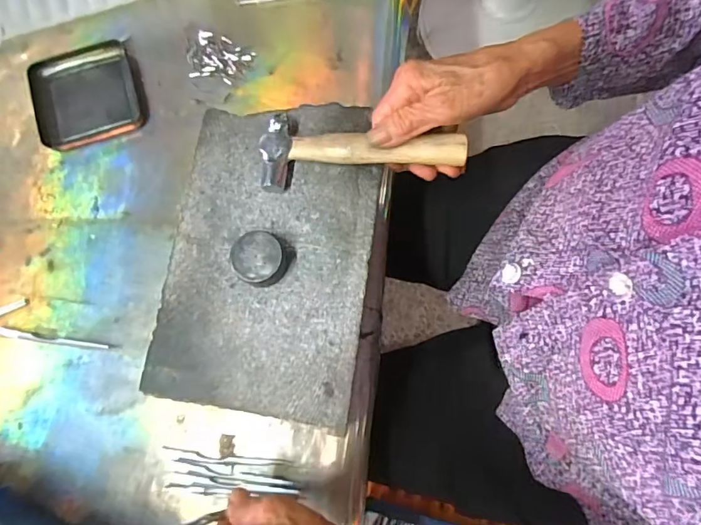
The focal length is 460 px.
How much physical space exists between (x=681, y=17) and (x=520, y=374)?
0.834 ft

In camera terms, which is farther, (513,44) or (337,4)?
(337,4)

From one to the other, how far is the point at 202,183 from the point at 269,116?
7.6 cm

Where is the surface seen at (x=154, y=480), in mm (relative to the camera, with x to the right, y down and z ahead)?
(-159, 177, 371)

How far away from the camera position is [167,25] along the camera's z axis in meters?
0.48

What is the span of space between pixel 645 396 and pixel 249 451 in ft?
0.94

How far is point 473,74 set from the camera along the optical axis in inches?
11.59

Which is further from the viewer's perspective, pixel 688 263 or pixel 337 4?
pixel 337 4

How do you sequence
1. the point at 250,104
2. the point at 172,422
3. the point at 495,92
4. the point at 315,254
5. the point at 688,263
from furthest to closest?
the point at 250,104, the point at 172,422, the point at 315,254, the point at 495,92, the point at 688,263

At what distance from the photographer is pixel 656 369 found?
8.30 inches

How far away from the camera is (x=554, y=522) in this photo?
0.40m

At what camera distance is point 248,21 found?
1.556ft

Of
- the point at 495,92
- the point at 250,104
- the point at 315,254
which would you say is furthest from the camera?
the point at 250,104

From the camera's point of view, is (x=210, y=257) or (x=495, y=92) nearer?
(x=495, y=92)

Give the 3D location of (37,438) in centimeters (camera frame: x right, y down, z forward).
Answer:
(-26.6, 15.0, 38.9)

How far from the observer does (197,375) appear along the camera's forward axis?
32.8cm

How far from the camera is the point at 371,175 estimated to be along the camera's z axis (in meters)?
0.36

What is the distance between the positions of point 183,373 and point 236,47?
331 millimetres

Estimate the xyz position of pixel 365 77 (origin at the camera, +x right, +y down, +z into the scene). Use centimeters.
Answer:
(1.5, -17.6, 43.6)

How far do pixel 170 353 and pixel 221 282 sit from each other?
0.206 ft

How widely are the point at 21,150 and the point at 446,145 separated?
1.411 feet

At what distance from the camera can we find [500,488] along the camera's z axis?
42.4 cm

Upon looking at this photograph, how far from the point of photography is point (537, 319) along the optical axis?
283 mm
